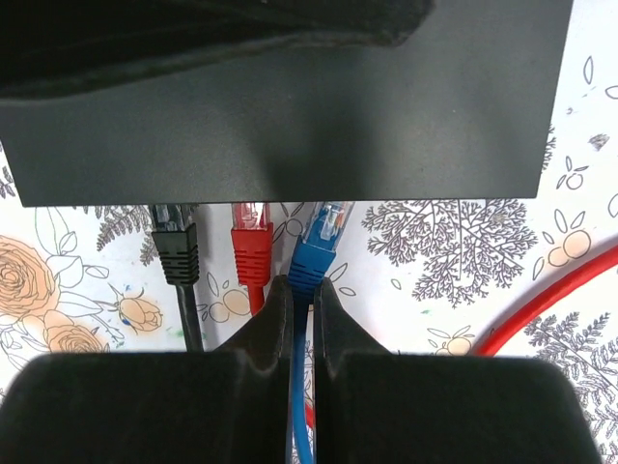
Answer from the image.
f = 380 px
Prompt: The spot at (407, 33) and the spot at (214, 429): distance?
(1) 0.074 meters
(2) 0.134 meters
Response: 1

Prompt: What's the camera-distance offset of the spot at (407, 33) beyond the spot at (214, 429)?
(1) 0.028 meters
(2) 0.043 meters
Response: 2

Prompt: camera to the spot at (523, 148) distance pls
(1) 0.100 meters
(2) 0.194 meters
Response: 1

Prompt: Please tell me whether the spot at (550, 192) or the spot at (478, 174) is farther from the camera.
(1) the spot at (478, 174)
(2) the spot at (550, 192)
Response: 2

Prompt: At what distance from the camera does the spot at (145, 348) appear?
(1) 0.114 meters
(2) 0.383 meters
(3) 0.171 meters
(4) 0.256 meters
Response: 3

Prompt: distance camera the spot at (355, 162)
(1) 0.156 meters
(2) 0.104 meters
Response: 2

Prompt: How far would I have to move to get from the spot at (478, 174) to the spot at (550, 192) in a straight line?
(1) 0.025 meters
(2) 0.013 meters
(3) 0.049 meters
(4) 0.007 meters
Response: 3

